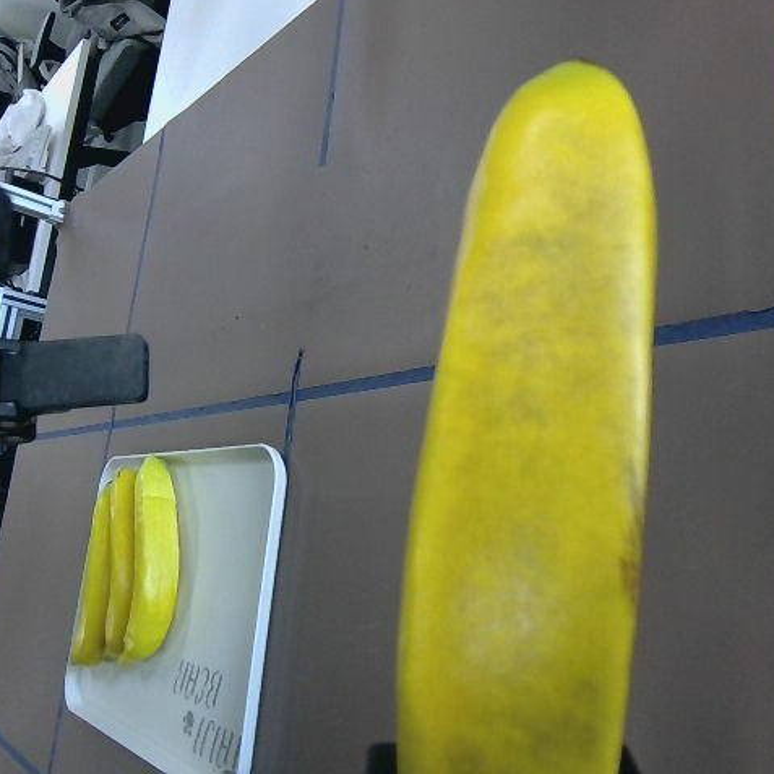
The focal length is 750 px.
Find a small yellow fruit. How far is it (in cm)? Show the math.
Position in the image: (90, 628)
Opposite edges: (85, 663), (107, 486)
Size in the image = sqrt((107 - 85)^2 + (663 - 486)^2) = 178 px
Actual size: about 17.5 cm
Depth = focal length * actual size / size in the image = 750 * 17.5 / 178 = 73.7 cm
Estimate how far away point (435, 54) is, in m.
0.565
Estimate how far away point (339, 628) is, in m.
0.504
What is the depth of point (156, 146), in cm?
99.9
